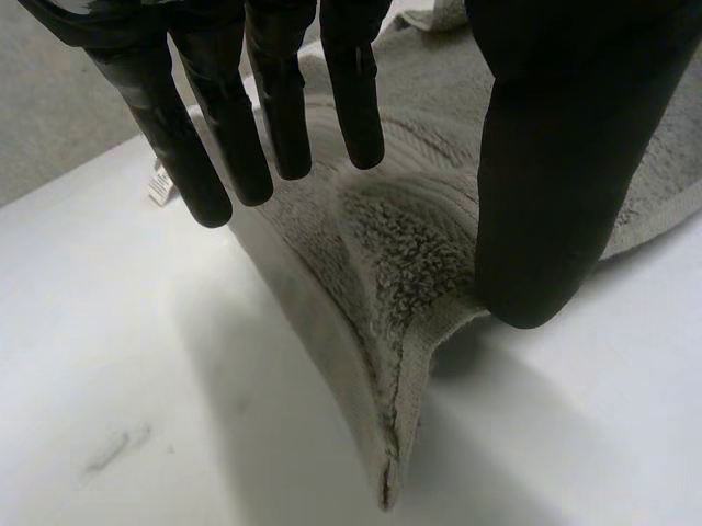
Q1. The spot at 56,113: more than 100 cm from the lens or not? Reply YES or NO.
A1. NO

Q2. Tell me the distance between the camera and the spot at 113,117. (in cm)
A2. 60.7 cm

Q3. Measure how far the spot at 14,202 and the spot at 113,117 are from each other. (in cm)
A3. 17.0 cm

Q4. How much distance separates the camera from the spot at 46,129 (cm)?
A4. 57.2 cm

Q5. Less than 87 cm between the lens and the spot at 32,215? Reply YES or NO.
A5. YES

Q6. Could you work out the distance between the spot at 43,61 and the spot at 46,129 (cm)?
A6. 8.4 cm

